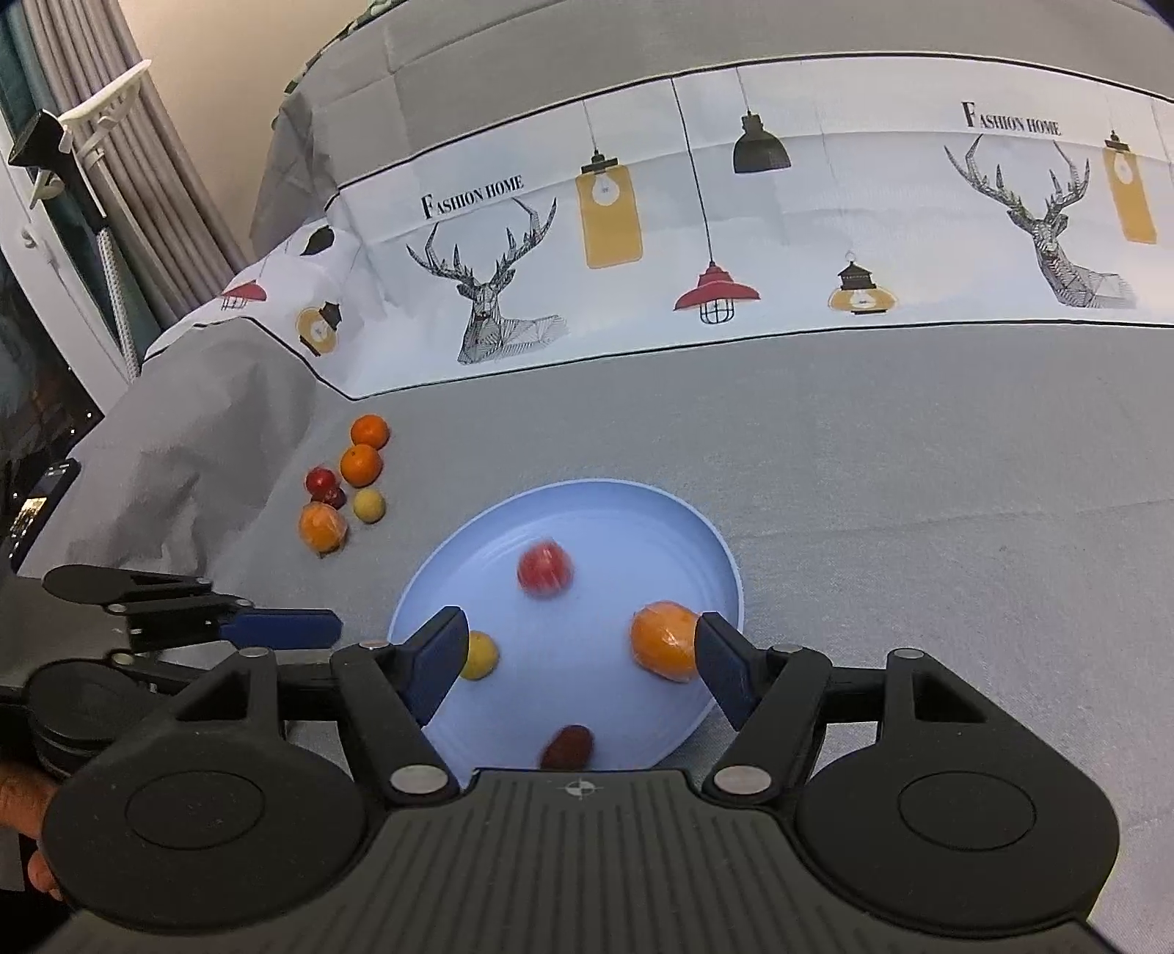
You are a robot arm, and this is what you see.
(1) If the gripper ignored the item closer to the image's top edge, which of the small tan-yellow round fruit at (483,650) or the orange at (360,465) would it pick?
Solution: The small tan-yellow round fruit.
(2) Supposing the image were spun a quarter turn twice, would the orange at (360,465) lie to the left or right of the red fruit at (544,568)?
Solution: Right.
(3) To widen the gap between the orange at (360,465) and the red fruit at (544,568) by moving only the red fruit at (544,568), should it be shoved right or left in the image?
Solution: Right.
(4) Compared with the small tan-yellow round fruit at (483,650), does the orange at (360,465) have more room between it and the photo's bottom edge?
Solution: Yes.
